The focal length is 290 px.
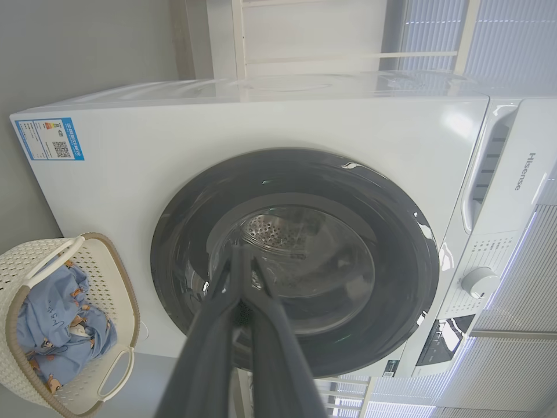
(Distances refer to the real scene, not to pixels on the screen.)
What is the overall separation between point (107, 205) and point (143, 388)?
722 mm

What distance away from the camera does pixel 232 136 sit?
1.300ft

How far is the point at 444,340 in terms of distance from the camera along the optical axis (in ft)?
1.968

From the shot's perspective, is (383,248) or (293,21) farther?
(293,21)

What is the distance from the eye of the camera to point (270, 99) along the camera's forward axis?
0.391 metres

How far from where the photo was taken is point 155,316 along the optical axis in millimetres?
600

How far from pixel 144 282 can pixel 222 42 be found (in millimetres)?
946

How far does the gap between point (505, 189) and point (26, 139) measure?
72.2 centimetres

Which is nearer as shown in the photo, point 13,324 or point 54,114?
point 13,324

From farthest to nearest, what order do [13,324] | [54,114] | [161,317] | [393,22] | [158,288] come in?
1. [393,22]
2. [161,317]
3. [158,288]
4. [54,114]
5. [13,324]

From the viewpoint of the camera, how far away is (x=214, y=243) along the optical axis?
1.571 ft

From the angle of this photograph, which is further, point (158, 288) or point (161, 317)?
point (161, 317)

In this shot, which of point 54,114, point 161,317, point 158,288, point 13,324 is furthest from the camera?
point 161,317

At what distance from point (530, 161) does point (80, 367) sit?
756mm

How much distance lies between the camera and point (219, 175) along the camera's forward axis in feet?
1.302

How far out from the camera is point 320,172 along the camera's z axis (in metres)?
0.388

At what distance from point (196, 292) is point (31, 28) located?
0.552m

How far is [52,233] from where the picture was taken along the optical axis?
50.3cm

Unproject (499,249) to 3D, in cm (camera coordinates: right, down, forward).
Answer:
(34.6, 6.4, 48.0)

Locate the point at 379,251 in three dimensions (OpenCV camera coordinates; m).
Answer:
(0.158, 0.067, 0.471)

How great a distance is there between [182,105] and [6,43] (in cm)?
32.6

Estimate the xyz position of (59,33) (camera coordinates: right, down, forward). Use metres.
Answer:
(-0.424, -0.343, 0.497)

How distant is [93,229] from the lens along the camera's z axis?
1.605 ft
